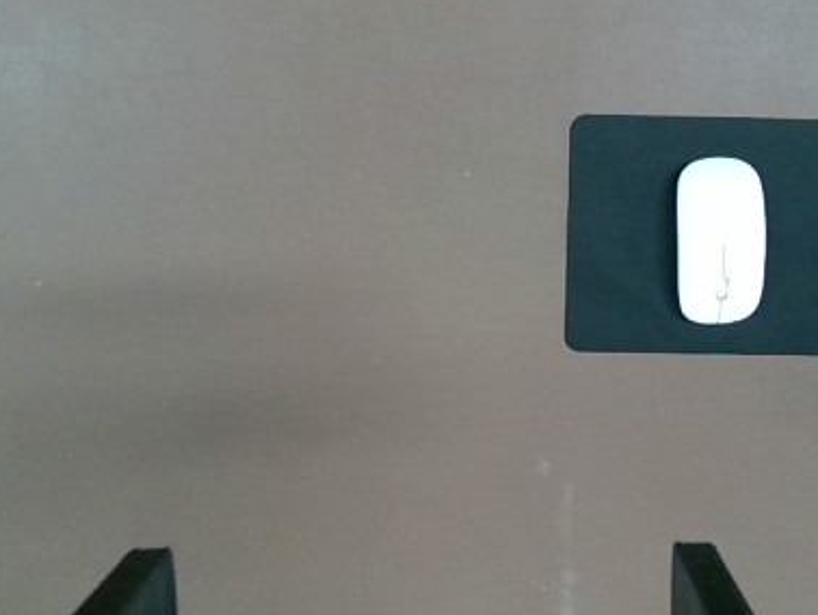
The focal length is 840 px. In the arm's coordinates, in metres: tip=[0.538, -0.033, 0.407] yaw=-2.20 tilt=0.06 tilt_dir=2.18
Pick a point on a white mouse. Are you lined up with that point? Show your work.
White mouse: pixel (721, 217)
Where the gripper would land: (477, 248)
Error right in the image ≈ 0.163 m
Error up in the image ≈ 0.019 m
Image right, in the arm's axes = (cos(yaw), sin(yaw)) = (cos(-2.20), sin(-2.20)) = (-0.589, -0.808)
Image up, in the arm's axes = (-sin(yaw), cos(yaw)) = (0.808, -0.589)
Move = error right × image right + error up × image up = 0.163 × (-0.589, -0.808) + 0.019 × (0.808, -0.589) = (-0.081, -0.143) m
Target = tip + move = (0.538, -0.033) + (-0.081, -0.143) = (0.457, -0.176) m
Distance to move = √((-0.081)² + (-0.143)²) = 0.164 m
Lined up (within 0.02 m)? 0.164 ≥ 0.02, so no
